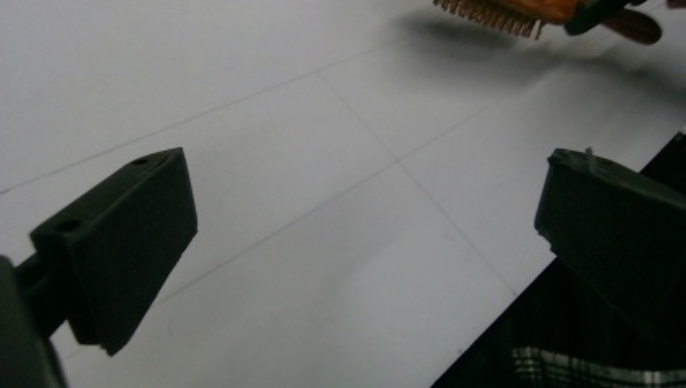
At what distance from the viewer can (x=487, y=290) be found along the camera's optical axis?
0.20m

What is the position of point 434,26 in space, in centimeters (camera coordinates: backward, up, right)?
(-31.5, 15.1, 8.2)

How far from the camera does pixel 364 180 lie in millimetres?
219

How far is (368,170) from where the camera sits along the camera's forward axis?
22.4 centimetres

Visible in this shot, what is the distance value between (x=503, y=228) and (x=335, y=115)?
13.2 centimetres

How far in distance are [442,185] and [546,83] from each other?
0.16m

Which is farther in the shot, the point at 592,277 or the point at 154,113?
the point at 154,113

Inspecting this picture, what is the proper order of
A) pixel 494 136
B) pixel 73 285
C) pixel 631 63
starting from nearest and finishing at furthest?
1. pixel 73 285
2. pixel 494 136
3. pixel 631 63

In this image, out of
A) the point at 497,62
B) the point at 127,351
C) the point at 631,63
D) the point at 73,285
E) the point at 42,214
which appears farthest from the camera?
the point at 631,63

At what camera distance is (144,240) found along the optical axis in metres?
0.07

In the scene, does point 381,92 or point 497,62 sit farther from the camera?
point 497,62

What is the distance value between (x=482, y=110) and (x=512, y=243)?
0.11 metres

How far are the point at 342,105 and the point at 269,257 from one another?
4.73 inches

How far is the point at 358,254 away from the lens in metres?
0.19

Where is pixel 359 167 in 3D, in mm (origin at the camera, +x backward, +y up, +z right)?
(-223, 17, 11)

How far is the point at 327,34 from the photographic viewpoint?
282mm

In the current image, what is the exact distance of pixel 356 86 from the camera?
10.18 inches

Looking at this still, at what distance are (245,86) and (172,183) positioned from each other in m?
0.18

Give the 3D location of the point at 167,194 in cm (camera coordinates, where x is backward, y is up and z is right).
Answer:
(-7.9, 0.0, -4.0)

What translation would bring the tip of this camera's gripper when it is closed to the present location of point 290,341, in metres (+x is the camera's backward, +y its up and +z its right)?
(-0.058, -0.075, -0.030)

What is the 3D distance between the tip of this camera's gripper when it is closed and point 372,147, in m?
0.13

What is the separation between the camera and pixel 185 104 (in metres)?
0.22

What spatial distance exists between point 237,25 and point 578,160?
26.2cm

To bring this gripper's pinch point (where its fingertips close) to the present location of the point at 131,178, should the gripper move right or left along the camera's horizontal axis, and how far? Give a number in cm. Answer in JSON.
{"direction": "left", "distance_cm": 4.8}

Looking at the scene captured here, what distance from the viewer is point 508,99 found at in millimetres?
283

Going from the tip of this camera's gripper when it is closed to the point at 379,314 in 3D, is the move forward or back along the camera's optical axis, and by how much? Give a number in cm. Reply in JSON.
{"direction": "forward", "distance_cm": 7.3}

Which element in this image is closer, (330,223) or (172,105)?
(330,223)
